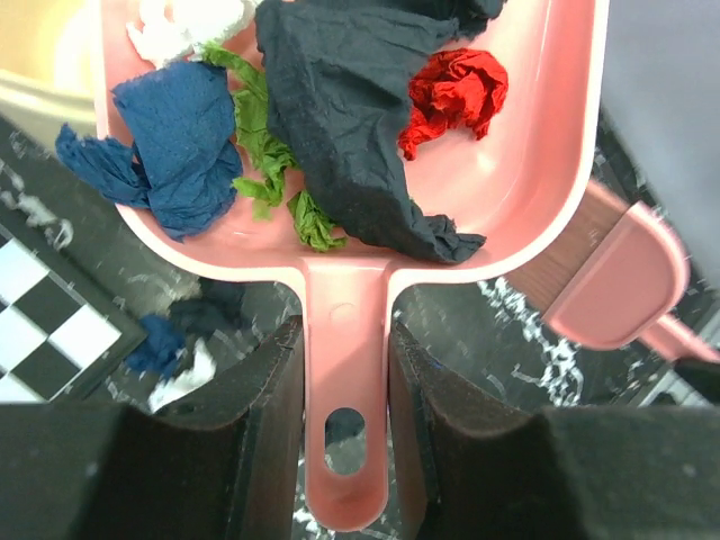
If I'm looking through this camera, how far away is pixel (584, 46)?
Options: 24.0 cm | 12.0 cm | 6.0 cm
12.0 cm
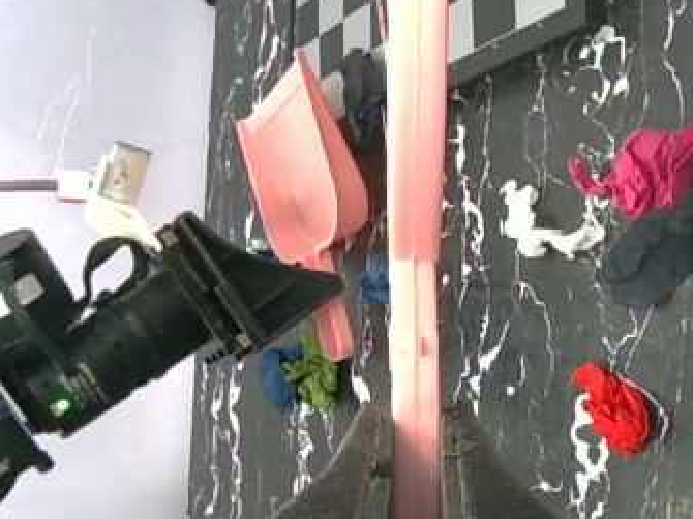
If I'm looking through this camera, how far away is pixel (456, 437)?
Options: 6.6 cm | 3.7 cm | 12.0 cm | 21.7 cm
12.0 cm
